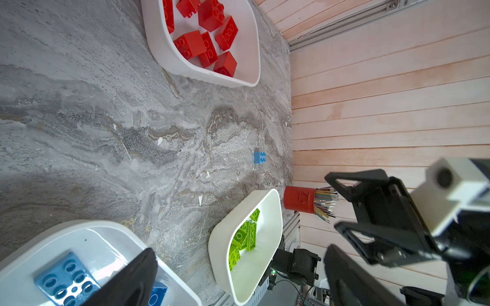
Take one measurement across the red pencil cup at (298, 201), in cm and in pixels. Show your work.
Actual span ≈ 8.5 cm
Opposite edges: (298, 210), (300, 187)
Apparent span = √((300 - 298)² + (210 - 187)²) = 23 px
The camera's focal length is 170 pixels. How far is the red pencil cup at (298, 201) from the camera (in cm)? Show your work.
Distance = focal length × actual span / apparent span = 170 × 8.5 / 23 = 62.8 cm
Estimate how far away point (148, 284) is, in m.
0.085
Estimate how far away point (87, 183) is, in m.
0.202
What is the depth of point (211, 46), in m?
0.330
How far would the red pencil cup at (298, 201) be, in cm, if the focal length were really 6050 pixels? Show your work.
Distance = focal length × actual span / apparent span = 6050 × 8.5 / 23 = 2235.9 cm
